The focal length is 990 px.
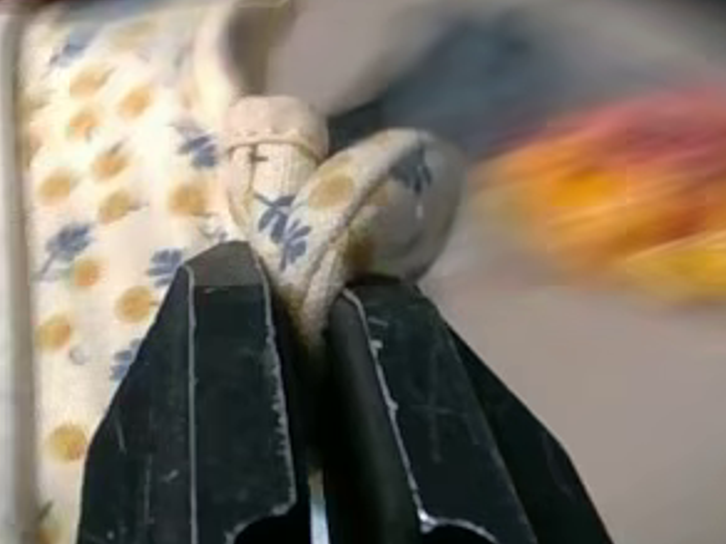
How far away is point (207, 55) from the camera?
133 millimetres

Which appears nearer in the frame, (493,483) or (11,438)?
(493,483)

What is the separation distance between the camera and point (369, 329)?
0.266 ft

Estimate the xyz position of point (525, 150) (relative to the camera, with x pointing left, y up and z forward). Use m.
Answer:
(-0.073, 0.056, 0.463)

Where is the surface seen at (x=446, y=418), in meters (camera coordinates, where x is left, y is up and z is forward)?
(-0.006, -0.011, 0.073)

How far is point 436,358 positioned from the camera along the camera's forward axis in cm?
7.8

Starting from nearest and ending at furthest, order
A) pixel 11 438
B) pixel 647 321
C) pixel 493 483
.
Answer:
pixel 493 483, pixel 11 438, pixel 647 321

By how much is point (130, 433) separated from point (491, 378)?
0.028 m

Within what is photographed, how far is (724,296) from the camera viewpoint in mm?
404

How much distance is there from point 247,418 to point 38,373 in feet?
0.193

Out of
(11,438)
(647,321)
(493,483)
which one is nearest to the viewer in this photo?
(493,483)

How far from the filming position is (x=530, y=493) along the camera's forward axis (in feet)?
0.228

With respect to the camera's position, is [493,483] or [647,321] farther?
[647,321]

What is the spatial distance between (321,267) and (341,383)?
0.015 m

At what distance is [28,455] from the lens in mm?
113

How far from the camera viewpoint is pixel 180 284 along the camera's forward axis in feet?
0.281

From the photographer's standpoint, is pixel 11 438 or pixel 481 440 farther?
pixel 11 438

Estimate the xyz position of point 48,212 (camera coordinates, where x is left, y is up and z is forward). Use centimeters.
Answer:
(4.3, 0.8, 13.0)

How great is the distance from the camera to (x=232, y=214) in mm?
111

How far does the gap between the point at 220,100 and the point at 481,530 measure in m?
0.079

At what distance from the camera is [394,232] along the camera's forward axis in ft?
0.318

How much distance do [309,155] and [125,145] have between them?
34 millimetres
